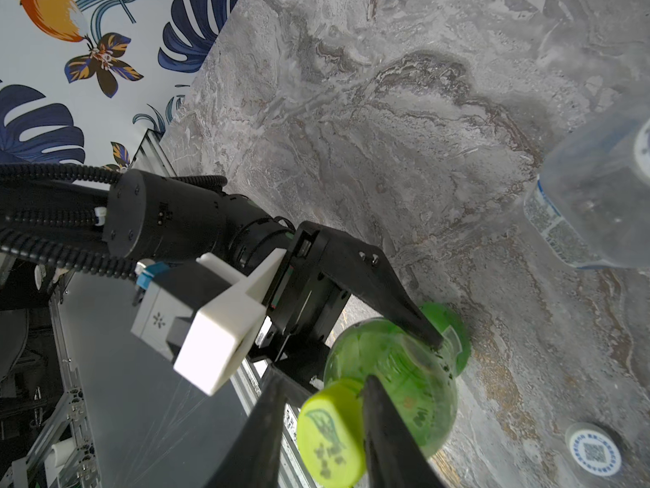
Which statement about distance from the camera is false: the white cap near (594, 449) is nearer or the yellow-green cap near (330, 433) is nearer? Answer in JSON. Answer: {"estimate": "the white cap is nearer"}
Suppose wrapping paper unrolled sideways across the frame reached the green bottle near (374, 348) first and the white cap near (594, 449) second. Which edge, right or left, did it start at? Answer in JSON. Answer: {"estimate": "left"}
Which piece, left or right, would the white cap near (594, 449) land in if the picture were sliced top to bottom at a point between the white cap near (594, 449) and the green bottle near (374, 348)? Answer in JSON. Answer: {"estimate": "right"}
If a photographer sorted just the white cap near (594, 449) and the green bottle near (374, 348) into near and far layers, would the green bottle near (374, 348) go in the background or the foreground? Answer in JSON. Answer: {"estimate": "the foreground"}
